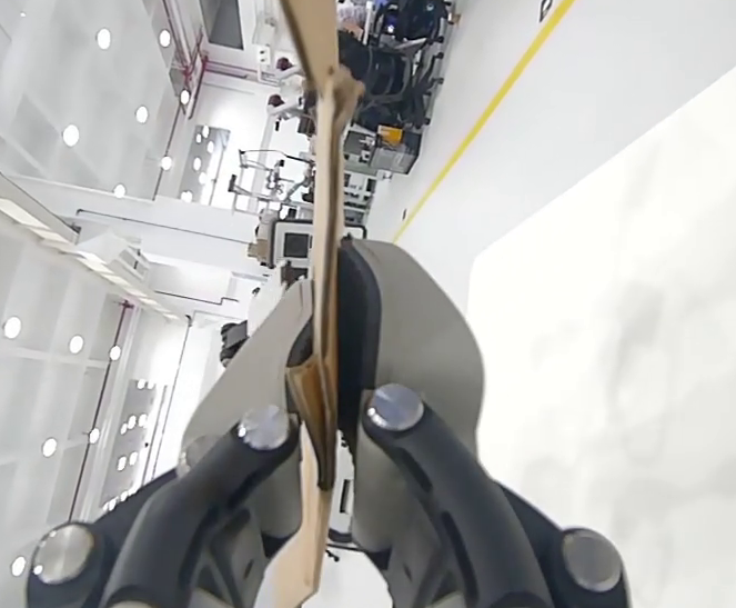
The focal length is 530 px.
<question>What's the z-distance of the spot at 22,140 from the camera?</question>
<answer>4.71 metres.</answer>
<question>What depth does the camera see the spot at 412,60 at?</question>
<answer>3.37 metres.</answer>
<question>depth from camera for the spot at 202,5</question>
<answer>6.78 metres.</answer>
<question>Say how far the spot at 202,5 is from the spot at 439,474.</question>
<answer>8.15 metres.</answer>
